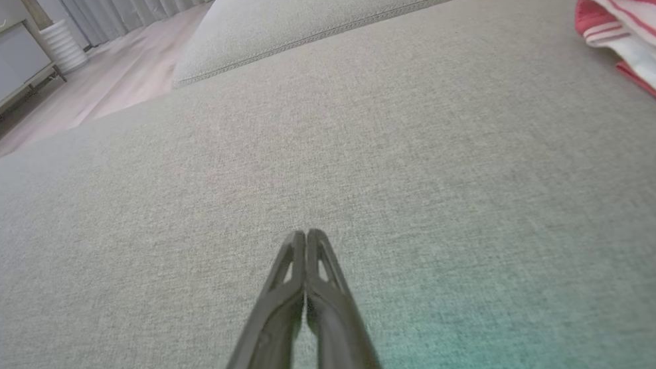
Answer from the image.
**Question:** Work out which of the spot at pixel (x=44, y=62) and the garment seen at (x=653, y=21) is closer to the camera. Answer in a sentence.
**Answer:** From the camera's viewpoint, the closer of the spot at pixel (x=44, y=62) and the garment seen at (x=653, y=21) is the garment seen at (x=653, y=21).

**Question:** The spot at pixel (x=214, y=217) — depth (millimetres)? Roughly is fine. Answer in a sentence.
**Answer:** In camera coordinates, the spot at pixel (x=214, y=217) has a depth of 172 mm.

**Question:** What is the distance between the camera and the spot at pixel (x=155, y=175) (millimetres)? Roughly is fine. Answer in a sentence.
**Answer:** Looking through the camera, the spot at pixel (x=155, y=175) is about 217 mm away.

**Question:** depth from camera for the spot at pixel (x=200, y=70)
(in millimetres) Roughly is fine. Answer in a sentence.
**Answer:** The z-distance from the camera to the spot at pixel (x=200, y=70) is 556 mm.

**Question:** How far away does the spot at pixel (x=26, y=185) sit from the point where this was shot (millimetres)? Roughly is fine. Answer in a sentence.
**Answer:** The depth of the spot at pixel (x=26, y=185) is 270 mm.

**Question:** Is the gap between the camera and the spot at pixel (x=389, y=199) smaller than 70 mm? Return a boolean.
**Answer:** false

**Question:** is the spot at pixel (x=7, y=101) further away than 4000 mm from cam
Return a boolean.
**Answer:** false

